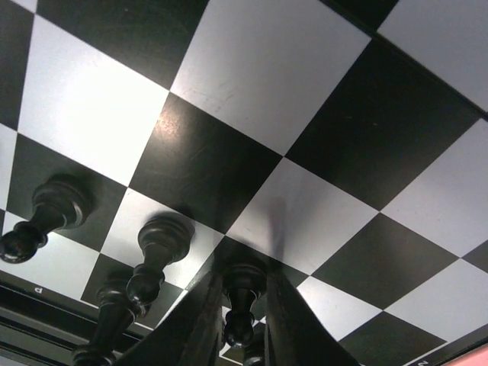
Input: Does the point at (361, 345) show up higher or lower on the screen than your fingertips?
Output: lower
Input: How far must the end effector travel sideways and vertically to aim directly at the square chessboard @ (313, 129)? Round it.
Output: right: 2 centimeters, then up: 5 centimeters
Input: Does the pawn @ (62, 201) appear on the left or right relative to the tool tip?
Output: left
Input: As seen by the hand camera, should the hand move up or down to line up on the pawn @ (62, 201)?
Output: up
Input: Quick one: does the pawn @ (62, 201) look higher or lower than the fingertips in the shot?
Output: higher
